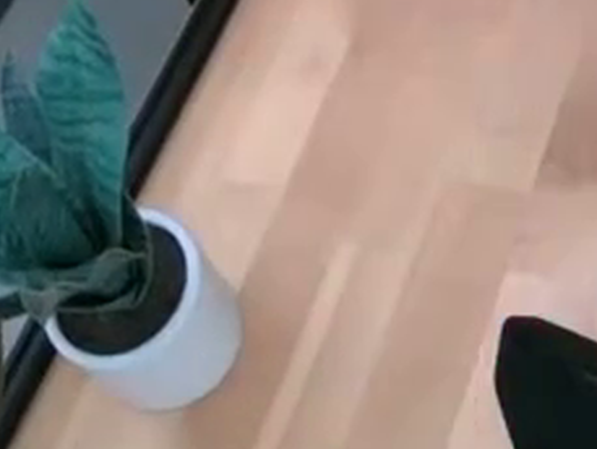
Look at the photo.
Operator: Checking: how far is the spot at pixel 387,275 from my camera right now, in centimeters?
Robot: 49.6
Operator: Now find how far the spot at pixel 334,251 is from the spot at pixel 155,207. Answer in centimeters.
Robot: 13.0
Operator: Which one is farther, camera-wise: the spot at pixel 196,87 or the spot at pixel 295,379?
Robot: spot at pixel 196,87
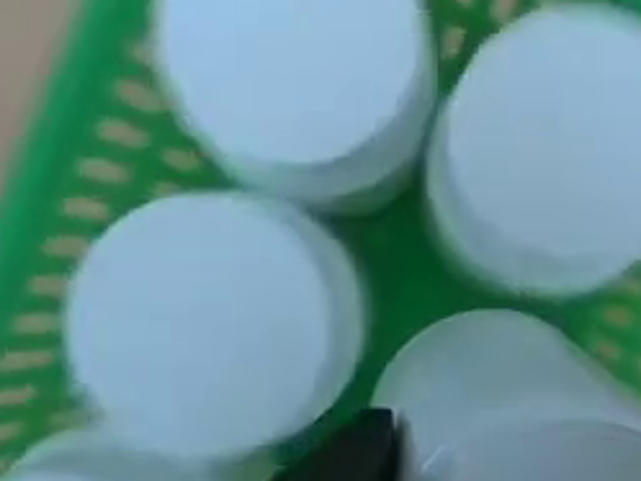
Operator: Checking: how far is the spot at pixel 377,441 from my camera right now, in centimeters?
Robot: 9.1
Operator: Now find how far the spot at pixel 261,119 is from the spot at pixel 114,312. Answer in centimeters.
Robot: 3.1
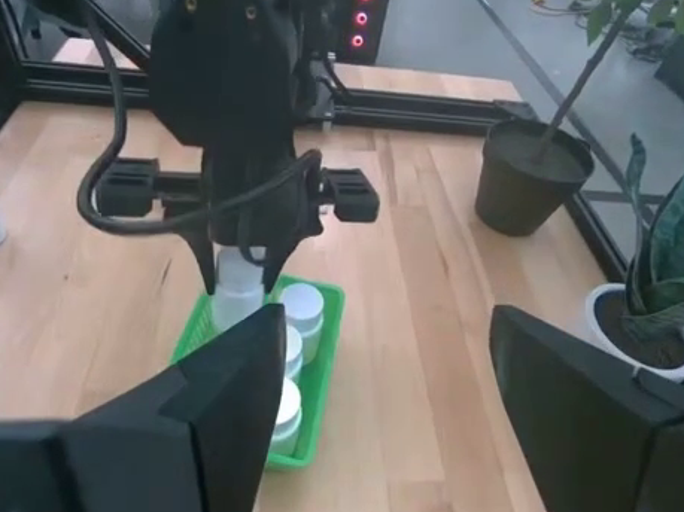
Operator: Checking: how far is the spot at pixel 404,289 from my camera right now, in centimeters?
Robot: 50.5
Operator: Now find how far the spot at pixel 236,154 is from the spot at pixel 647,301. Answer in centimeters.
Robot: 33.3
